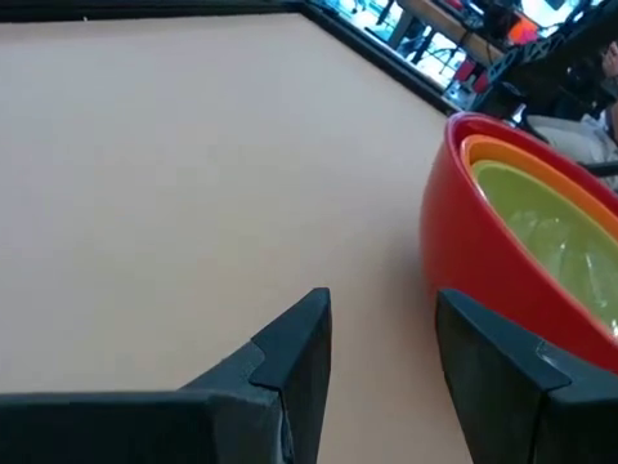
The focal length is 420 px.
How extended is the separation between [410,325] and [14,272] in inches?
9.09

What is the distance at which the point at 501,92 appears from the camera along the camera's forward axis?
607 millimetres

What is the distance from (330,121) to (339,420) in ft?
1.160

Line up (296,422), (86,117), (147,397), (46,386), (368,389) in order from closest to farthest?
1. (147,397)
2. (296,422)
3. (46,386)
4. (368,389)
5. (86,117)

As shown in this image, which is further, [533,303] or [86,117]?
[86,117]

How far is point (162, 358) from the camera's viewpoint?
201 millimetres

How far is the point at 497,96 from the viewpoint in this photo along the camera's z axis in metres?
0.614

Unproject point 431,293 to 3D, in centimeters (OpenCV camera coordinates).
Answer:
(8.0, 4.0, 26.5)

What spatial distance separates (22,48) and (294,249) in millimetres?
261

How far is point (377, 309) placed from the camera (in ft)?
0.957

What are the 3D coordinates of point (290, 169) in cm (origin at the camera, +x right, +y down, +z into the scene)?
(-1.6, -5.6, 37.7)

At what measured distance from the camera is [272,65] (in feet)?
1.753

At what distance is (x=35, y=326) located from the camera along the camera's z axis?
0.188 metres

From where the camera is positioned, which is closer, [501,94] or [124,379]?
[124,379]

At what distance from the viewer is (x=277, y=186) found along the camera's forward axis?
0.351 metres

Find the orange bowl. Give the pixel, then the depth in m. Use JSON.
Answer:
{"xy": [525, 159], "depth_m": 0.343}

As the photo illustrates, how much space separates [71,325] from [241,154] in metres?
0.206

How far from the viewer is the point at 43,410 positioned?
37mm
